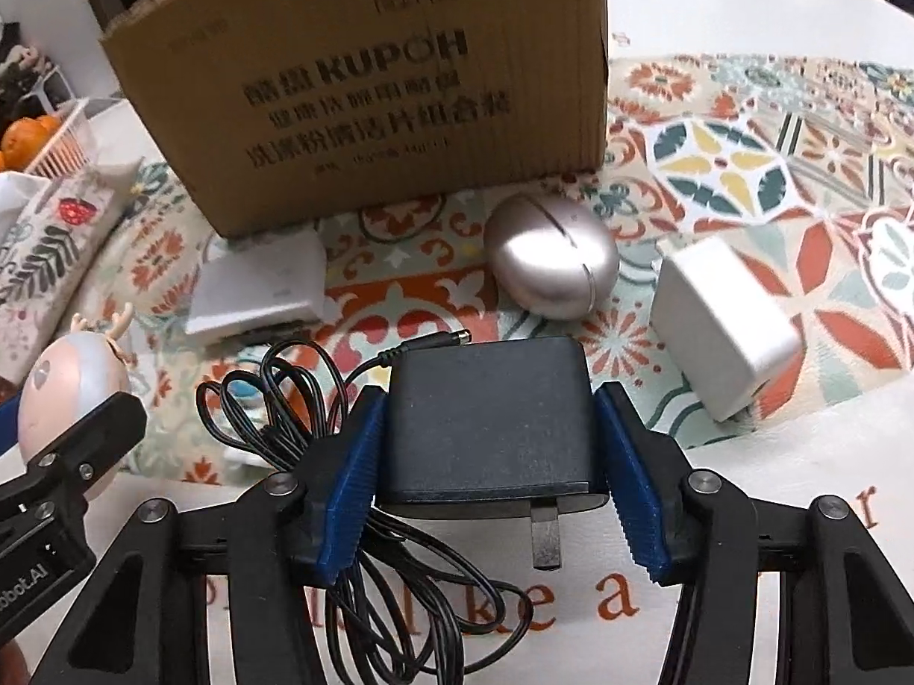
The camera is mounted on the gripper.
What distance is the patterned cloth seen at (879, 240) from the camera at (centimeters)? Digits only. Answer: 18.3
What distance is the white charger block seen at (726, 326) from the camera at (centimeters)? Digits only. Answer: 12.5
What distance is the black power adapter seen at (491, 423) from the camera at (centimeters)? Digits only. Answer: 9.9
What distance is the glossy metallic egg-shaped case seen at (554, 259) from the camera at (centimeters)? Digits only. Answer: 17.2
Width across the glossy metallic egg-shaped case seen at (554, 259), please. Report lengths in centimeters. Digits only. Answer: 5.9
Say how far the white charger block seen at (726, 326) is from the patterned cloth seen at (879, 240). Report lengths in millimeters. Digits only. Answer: 155
